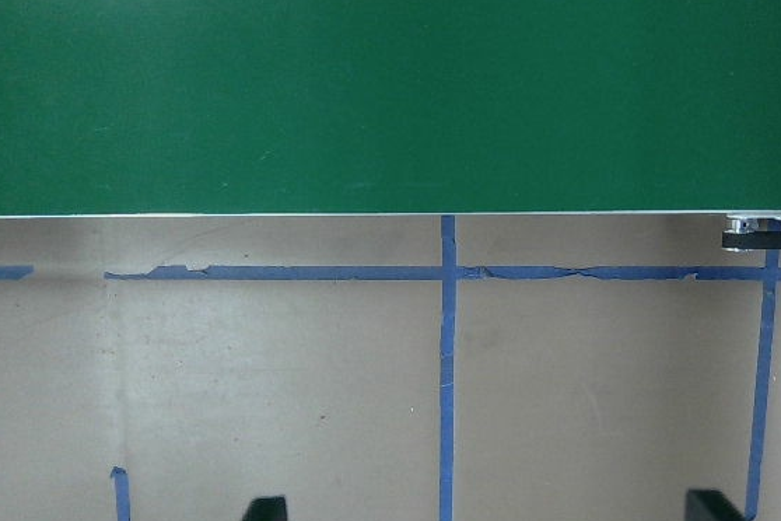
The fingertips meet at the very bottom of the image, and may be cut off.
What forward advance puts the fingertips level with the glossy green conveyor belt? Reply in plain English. It's 23.9 cm.
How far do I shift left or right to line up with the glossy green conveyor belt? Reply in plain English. From here, 17.6 cm to the left.
